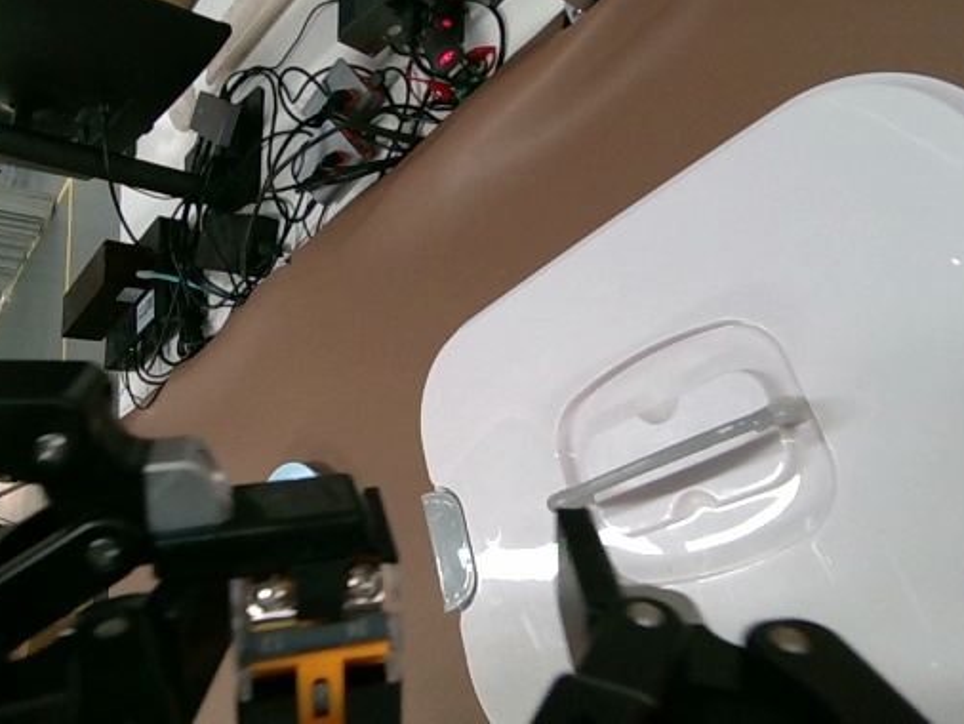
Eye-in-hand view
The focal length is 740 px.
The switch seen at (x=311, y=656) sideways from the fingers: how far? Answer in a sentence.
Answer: The sideways correction needed to align the end effector with the switch seen at (x=311, y=656) is 1.5 cm left.
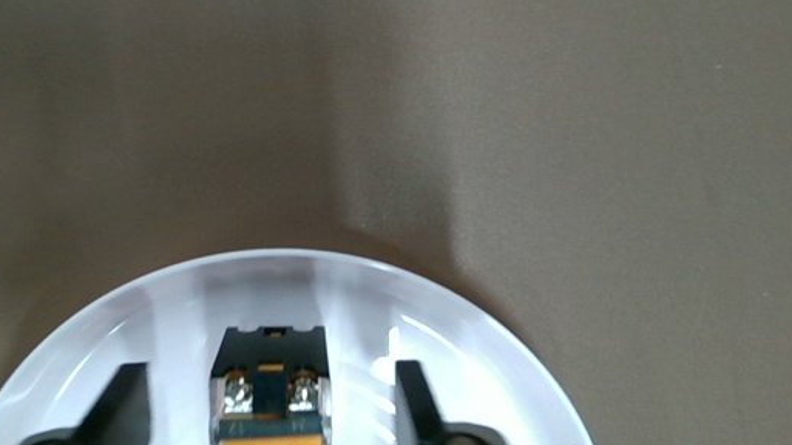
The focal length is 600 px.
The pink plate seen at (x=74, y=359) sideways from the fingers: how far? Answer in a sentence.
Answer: The sideways correction needed to align the end effector with the pink plate seen at (x=74, y=359) is 5.3 cm left.
